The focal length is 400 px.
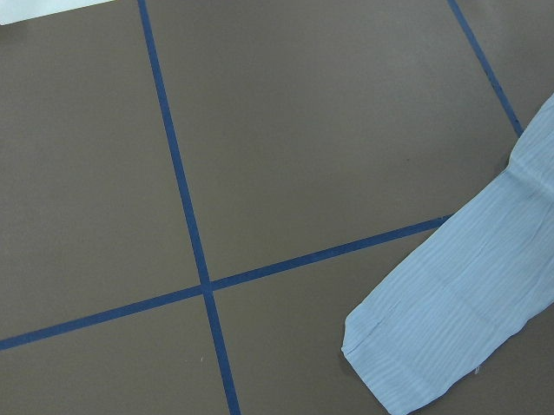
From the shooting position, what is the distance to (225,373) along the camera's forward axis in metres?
0.40

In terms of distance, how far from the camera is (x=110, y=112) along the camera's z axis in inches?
19.19

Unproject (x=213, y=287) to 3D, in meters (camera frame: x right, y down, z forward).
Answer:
(-0.067, 0.085, 0.425)

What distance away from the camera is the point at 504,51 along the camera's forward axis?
0.52 m

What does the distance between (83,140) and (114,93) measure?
2.74 inches

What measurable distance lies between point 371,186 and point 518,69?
0.26 m

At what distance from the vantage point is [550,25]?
0.53 meters

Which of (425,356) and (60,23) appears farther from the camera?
(60,23)

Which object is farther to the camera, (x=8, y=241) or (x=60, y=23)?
(x=60, y=23)

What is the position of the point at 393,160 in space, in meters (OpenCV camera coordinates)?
(0.136, -0.055, 0.471)

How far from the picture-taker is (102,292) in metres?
0.42

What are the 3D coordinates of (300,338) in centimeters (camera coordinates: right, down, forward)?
(2.4, 13.3, 41.0)

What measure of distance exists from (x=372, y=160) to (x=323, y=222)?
0.317 feet

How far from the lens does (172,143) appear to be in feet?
1.56

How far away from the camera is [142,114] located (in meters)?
0.49

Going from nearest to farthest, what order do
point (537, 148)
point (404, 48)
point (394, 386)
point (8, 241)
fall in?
1. point (394, 386)
2. point (8, 241)
3. point (537, 148)
4. point (404, 48)

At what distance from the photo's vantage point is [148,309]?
1.370 feet

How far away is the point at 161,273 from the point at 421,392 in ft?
0.95

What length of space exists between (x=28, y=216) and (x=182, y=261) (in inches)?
7.16

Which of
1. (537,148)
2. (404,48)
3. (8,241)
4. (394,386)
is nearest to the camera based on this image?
(394,386)

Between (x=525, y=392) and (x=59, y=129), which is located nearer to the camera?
(x=525, y=392)

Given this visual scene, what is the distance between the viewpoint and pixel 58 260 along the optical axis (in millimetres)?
433

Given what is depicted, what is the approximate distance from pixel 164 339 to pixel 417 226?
0.968ft
